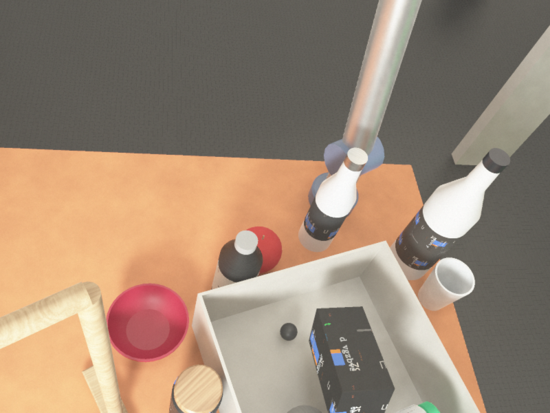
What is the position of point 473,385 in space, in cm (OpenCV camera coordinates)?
(31.5, 28.5, 82.5)

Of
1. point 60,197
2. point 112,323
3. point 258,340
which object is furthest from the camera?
point 60,197

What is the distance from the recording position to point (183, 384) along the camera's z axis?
61.6 centimetres

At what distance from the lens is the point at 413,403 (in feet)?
2.58

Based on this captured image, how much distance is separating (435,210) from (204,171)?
0.41 meters

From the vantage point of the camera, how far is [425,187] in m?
2.04

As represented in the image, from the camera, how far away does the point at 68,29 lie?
83.64 inches

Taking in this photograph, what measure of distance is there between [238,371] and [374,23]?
1.706 feet

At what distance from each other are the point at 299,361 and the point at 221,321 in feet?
0.43

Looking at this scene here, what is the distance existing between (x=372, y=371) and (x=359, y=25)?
2205mm

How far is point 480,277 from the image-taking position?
6.105 ft

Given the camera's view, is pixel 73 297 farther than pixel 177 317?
No

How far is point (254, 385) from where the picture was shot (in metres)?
0.75

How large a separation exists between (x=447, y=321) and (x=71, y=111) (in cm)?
155.2

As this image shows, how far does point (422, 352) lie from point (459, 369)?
0.389 feet

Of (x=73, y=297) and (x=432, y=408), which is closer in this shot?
(x=73, y=297)

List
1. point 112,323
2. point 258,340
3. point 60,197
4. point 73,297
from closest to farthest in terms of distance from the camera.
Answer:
1. point 73,297
2. point 112,323
3. point 258,340
4. point 60,197

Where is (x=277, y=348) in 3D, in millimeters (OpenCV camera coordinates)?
(4, 216, 790)

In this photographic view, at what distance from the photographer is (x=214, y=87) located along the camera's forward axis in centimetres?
211.0

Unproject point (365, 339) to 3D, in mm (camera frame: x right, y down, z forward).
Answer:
(119, 174, 683)

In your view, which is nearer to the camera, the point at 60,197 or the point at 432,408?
the point at 432,408

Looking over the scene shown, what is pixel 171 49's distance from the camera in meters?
2.18

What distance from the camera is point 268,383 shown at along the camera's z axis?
2.490 feet
